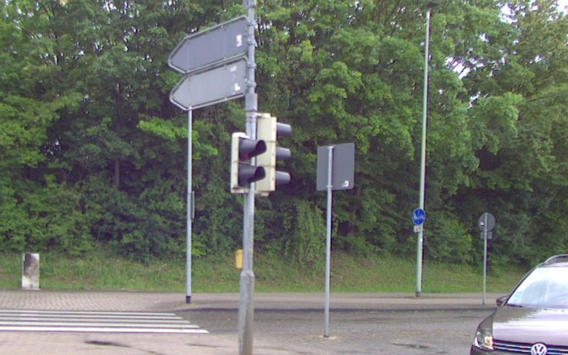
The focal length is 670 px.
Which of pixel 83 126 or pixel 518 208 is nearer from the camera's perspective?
pixel 83 126

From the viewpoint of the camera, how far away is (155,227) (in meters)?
25.1

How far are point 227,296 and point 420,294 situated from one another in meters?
8.21

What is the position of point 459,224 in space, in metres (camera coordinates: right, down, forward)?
(8.49, 2.31, 35.68)

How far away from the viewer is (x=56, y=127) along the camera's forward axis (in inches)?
1048

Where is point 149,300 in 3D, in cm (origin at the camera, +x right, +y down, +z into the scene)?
(-382, 335, 1883)

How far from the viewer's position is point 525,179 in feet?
114

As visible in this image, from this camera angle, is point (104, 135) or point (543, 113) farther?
point (543, 113)

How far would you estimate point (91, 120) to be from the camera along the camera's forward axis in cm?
2484

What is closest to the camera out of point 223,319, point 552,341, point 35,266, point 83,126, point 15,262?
point 552,341

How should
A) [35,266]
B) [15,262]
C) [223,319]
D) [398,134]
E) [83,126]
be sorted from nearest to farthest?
[223,319] < [35,266] < [15,262] < [83,126] < [398,134]

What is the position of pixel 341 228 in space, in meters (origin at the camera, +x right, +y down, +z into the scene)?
(2.56, 2.27, 32.19)

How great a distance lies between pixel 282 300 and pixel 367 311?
2.51 meters

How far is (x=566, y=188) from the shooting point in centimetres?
3902

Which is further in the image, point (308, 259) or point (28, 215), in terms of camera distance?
point (308, 259)

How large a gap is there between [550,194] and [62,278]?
88.7ft

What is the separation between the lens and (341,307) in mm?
19668

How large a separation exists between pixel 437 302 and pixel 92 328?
13.9m

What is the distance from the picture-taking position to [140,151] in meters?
24.5

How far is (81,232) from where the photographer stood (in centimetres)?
2449

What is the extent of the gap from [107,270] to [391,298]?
32.6ft

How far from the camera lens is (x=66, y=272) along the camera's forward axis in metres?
23.2

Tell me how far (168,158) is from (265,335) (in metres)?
14.3
